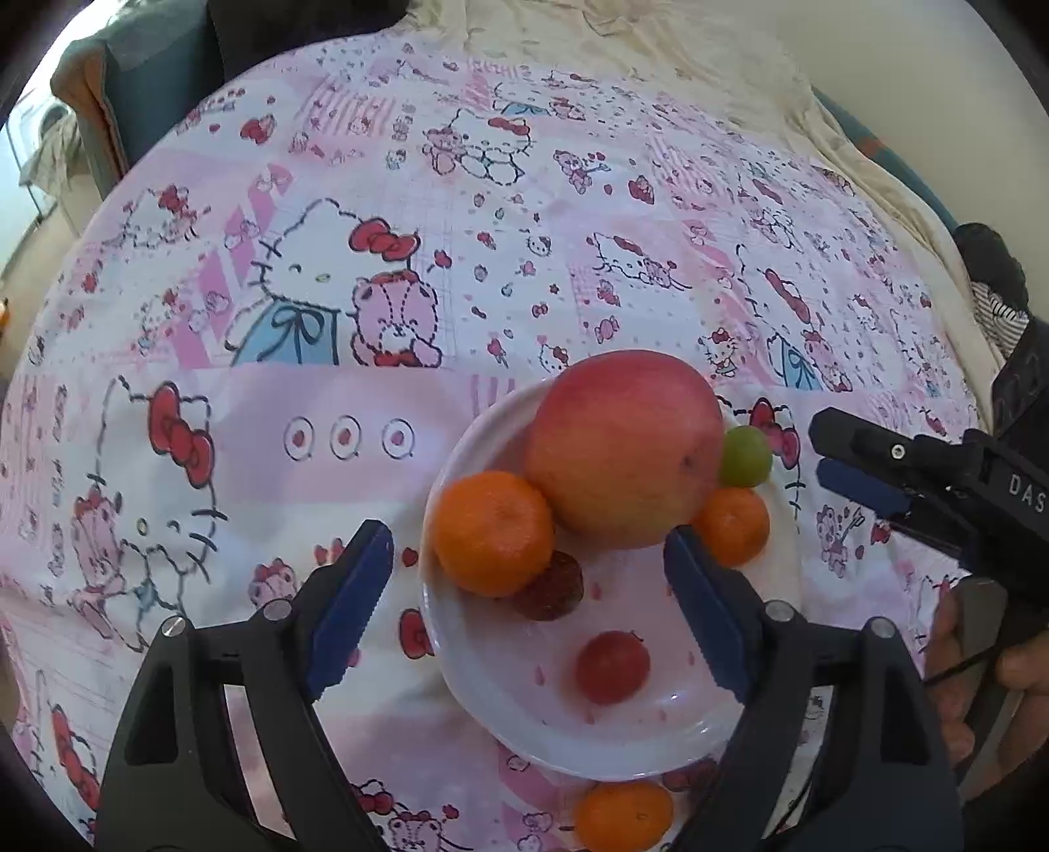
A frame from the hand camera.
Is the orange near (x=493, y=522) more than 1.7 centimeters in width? yes
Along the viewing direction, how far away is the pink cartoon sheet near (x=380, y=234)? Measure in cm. ~21.0 centimeters
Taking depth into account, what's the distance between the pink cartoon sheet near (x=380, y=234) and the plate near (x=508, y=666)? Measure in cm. ~23.6 centimeters
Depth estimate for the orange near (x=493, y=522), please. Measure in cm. ~12.7 centimeters
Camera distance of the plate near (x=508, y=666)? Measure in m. ~0.145 meters
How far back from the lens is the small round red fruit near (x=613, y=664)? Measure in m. ~0.140 meters
